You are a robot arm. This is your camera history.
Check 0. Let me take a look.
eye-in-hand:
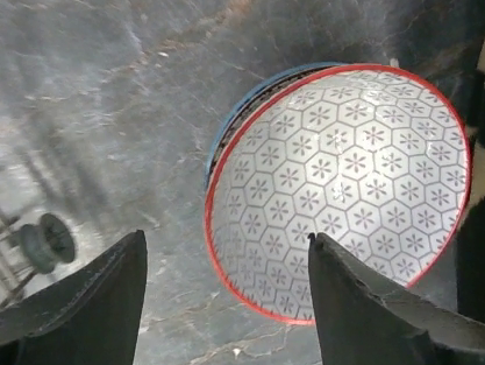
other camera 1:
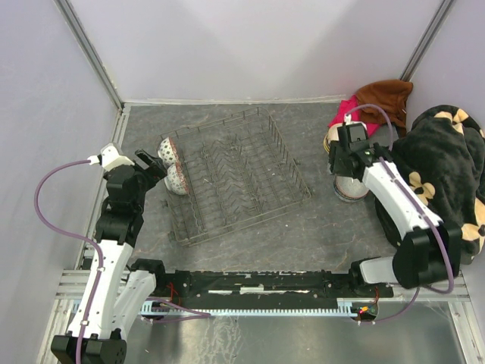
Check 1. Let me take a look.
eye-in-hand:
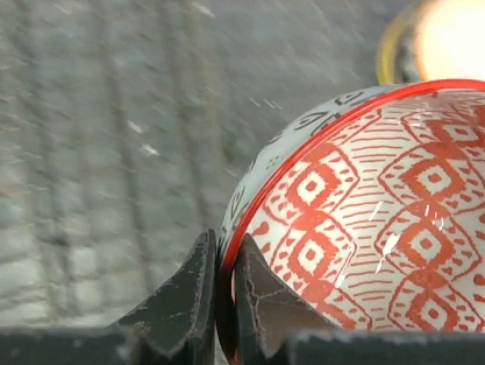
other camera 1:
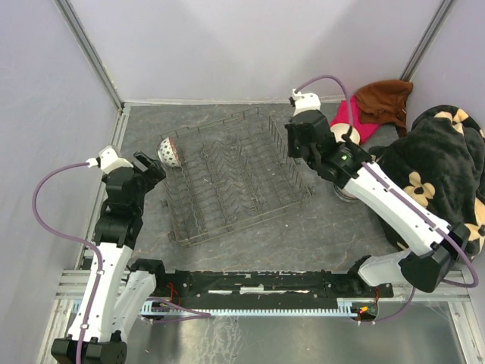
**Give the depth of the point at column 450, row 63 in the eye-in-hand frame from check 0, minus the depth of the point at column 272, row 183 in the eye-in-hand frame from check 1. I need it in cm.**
15.5 centimeters

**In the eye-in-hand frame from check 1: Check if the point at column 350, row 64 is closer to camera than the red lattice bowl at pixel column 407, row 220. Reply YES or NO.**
NO

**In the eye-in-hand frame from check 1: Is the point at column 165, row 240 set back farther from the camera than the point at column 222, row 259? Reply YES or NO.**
YES

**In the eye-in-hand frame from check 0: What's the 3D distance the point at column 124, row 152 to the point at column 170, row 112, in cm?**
Approx. 3.6 centimeters

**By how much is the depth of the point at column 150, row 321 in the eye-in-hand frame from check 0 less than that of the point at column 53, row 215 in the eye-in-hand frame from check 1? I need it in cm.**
10.6 centimeters

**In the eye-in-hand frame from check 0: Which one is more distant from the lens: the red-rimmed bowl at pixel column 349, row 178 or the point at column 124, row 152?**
The point at column 124, row 152

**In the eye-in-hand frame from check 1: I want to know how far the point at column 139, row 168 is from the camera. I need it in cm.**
Approx. 40.9 centimeters

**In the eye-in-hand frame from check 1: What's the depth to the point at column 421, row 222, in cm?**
Approx. 18.4 centimeters

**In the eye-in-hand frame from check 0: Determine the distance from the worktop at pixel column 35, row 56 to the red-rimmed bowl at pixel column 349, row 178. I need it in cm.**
Approx. 18.3 centimeters

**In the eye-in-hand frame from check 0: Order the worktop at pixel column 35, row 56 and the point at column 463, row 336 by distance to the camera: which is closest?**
The point at column 463, row 336

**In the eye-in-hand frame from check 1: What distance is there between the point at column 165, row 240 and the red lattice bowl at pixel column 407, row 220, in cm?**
Approx. 26.1 centimeters

